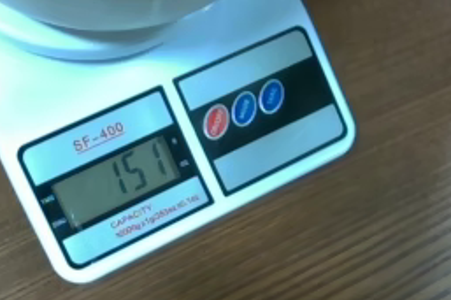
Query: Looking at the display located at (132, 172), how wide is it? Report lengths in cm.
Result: 2.1 centimeters
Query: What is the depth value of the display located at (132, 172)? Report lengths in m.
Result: 0.241 meters
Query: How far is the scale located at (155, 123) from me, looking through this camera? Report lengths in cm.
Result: 24.3 centimeters
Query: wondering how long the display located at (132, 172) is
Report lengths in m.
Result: 0.051 meters
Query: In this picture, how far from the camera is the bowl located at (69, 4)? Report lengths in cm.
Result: 16.8 centimeters
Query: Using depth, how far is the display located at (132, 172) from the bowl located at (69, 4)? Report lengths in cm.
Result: 8.7 centimeters
